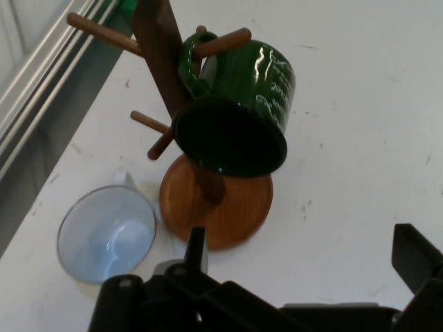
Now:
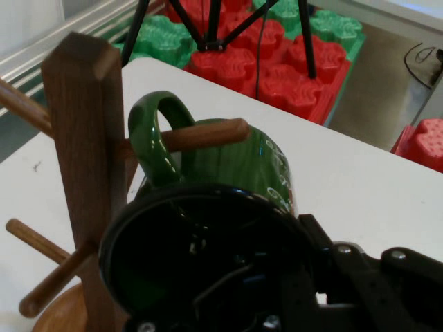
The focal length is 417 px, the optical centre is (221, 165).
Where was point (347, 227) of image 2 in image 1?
[389, 64]
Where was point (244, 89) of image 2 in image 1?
out of view
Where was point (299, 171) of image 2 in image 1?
[340, 26]
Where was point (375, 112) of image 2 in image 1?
out of view
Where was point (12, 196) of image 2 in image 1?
[119, 109]
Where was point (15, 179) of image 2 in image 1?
[116, 96]
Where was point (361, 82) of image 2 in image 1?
out of view
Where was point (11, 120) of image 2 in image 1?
[93, 50]
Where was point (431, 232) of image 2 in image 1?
out of view
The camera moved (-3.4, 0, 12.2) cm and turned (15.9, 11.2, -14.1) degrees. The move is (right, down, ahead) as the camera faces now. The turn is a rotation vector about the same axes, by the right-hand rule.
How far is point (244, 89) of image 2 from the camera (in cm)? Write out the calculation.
Same point in image 1: out of view, so can't triangulate
Depth by eye ≈ 84.8 cm
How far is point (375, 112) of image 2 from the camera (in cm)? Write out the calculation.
Same point in image 1: out of view, so can't triangulate
Depth by eye ≈ 172.8 cm
